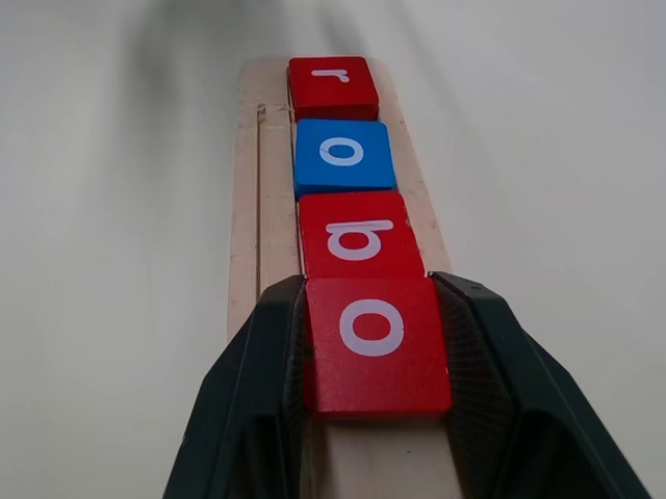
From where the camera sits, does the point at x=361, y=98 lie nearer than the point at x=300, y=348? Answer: no
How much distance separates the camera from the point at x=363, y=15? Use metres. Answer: about 0.203 m
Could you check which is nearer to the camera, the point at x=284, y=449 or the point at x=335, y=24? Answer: the point at x=284, y=449
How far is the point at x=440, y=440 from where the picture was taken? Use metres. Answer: about 0.081 m
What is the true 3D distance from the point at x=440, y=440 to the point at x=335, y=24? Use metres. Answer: about 0.188 m
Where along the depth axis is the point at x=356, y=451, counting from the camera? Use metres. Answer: about 0.079 m
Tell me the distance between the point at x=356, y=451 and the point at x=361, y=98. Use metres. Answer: about 0.112 m
